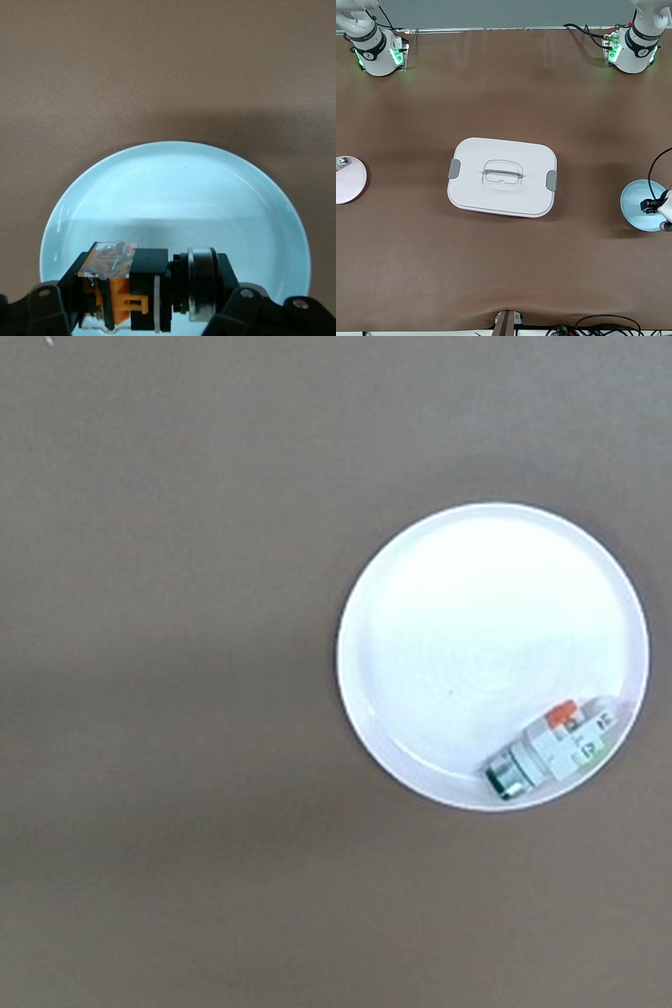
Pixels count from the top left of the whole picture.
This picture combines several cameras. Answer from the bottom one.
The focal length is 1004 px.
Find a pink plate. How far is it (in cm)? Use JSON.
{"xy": [466, 634], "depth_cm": 60.6}
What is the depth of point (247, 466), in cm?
59.5
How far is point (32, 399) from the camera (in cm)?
59.1
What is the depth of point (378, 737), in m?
0.61
